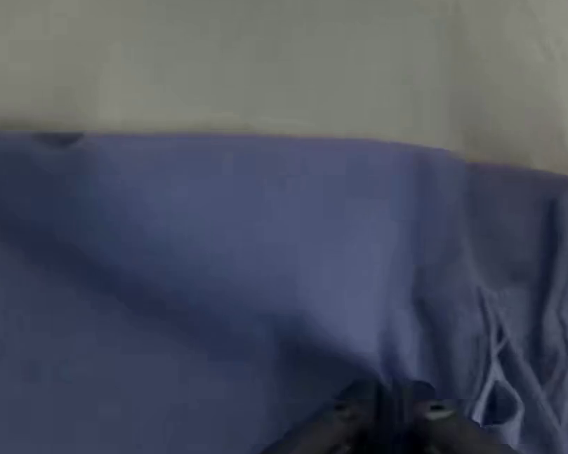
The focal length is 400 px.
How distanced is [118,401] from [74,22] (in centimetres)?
14.1

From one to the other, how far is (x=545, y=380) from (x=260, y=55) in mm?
170

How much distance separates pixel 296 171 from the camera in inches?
5.39

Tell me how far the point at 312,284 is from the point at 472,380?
65mm

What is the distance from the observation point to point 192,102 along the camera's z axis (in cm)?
14.1

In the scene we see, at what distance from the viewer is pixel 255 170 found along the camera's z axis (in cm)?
13.3

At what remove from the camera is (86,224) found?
11.3 cm

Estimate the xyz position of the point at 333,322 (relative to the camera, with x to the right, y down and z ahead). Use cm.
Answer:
(1.5, 3.0, 12.2)

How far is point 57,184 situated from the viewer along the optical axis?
0.373 feet

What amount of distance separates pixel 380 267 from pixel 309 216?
3.0cm

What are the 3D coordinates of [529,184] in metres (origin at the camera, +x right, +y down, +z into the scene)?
(0.111, -0.020, 0.157)

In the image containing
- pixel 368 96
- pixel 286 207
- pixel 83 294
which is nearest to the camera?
pixel 83 294

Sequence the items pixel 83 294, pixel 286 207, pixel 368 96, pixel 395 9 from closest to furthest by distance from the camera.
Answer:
1. pixel 83 294
2. pixel 286 207
3. pixel 368 96
4. pixel 395 9

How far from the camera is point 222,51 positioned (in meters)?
0.151

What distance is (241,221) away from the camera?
0.125 m

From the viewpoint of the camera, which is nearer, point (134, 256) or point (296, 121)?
point (134, 256)

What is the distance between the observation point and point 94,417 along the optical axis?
0.100 meters

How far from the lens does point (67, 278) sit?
110mm

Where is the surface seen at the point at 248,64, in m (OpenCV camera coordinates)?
(-0.016, -0.064, 0.152)

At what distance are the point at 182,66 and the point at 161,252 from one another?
74 mm

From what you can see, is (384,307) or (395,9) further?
(395,9)

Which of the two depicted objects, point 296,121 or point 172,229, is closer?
point 172,229

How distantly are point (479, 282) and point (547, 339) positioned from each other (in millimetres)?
36
